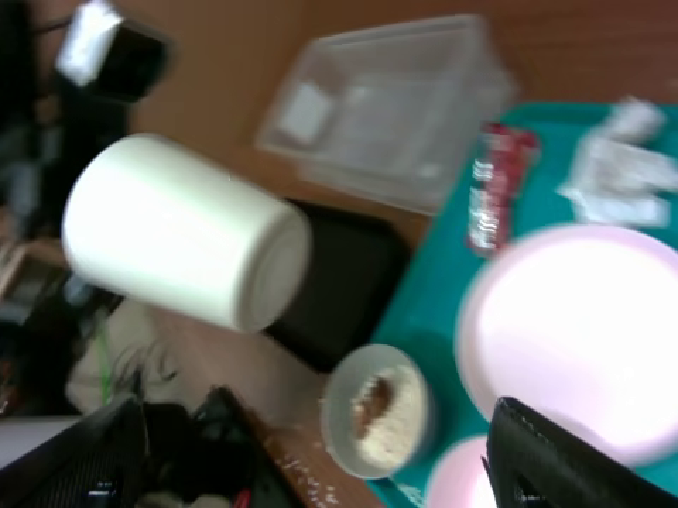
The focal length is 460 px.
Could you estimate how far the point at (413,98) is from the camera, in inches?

~25.1 in

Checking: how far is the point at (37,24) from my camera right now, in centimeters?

~26.3 cm

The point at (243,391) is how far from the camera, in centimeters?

~64.1 cm

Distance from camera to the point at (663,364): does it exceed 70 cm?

nope

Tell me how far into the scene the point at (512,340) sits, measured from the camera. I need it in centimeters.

~40.8 cm

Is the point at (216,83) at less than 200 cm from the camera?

yep

